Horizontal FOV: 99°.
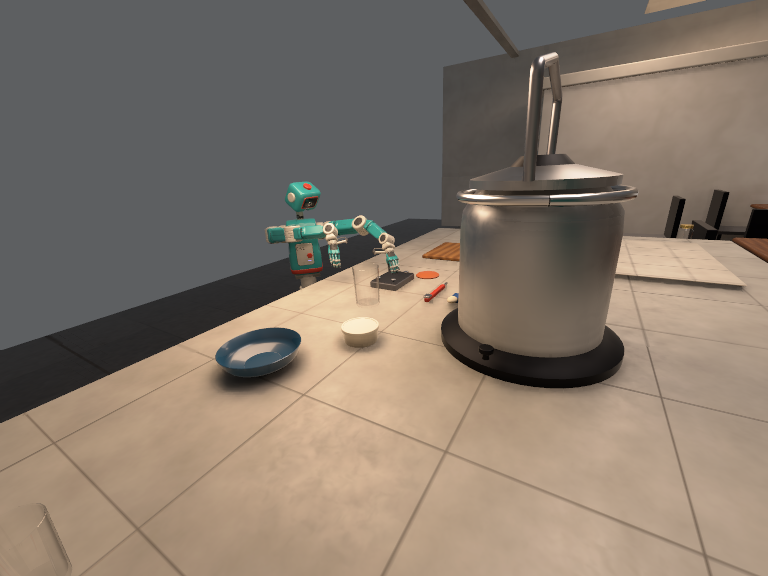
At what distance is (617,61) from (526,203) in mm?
7240

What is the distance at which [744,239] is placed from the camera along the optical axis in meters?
2.46

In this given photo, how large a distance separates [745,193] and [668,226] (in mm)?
1320

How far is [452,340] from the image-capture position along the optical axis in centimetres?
91.0

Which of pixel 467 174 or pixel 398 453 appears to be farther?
pixel 467 174

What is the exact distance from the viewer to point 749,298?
3.758ft

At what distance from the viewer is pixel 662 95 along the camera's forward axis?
13.588ft

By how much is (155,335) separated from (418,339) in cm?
317.6

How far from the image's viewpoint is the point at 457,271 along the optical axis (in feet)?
5.28

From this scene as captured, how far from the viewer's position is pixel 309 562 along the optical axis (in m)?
0.44

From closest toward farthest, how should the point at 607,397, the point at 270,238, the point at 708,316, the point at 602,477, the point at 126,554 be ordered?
the point at 126,554 < the point at 602,477 < the point at 607,397 < the point at 708,316 < the point at 270,238

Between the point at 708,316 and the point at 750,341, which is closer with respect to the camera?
the point at 750,341

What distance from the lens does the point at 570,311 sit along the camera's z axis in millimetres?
736

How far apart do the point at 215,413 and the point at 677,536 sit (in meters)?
0.82

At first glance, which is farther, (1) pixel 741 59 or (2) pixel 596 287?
(1) pixel 741 59

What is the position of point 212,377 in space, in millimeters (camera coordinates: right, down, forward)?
(-447, 233, 857)

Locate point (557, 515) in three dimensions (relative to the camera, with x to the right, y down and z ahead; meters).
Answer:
(0.253, 0.331, 0.479)

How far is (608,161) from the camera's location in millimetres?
4622

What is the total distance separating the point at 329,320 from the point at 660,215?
5.34 metres

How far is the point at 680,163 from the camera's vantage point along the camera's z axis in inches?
167.43

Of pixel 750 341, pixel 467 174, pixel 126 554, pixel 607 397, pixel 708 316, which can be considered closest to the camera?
pixel 126 554

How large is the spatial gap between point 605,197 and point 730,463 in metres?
0.50

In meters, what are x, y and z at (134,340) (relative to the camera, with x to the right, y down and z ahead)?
(-2.339, 0.492, 3.083)
